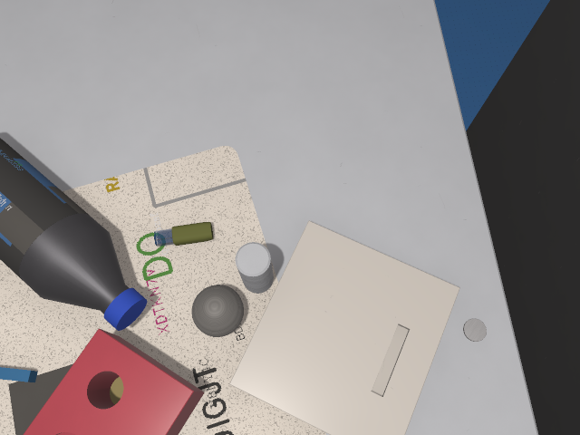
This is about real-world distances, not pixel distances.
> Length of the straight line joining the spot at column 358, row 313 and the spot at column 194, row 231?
0.148 m
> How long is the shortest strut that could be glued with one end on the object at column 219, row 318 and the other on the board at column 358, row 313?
0.013 m
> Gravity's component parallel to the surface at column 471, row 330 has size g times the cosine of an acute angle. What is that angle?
90°
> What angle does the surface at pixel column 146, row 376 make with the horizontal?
0°
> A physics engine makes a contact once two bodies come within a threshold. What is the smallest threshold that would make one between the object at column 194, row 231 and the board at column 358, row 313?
0.066 m
